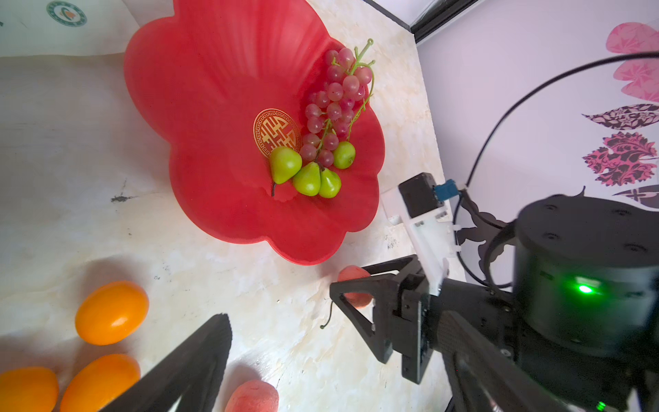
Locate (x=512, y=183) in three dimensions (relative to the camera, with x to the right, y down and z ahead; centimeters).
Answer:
(40.2, -2.6, 51.5)

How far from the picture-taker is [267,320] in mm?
220

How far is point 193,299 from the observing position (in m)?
0.184

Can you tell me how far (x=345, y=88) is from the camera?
0.839ft

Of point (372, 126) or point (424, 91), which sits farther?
point (424, 91)

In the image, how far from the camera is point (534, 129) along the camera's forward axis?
476mm

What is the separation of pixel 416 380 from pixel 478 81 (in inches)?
23.31

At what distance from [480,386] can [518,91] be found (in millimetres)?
598

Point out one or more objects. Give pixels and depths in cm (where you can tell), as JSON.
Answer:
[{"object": "pink-red peach", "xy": [351, 276]}, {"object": "red scalloped fruit bowl", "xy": [214, 89], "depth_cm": 21.1}]

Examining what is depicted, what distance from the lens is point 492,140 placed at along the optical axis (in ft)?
1.740

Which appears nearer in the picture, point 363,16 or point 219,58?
point 219,58

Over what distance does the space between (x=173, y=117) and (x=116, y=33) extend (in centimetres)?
7.7

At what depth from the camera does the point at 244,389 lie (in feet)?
0.602

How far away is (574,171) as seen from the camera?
1.453 feet

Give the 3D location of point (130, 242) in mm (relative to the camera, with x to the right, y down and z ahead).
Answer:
(-144, 31, 164)

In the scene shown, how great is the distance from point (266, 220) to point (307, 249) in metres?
0.044

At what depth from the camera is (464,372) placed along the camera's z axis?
0.260 feet

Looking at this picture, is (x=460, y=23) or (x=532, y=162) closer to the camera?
(x=532, y=162)
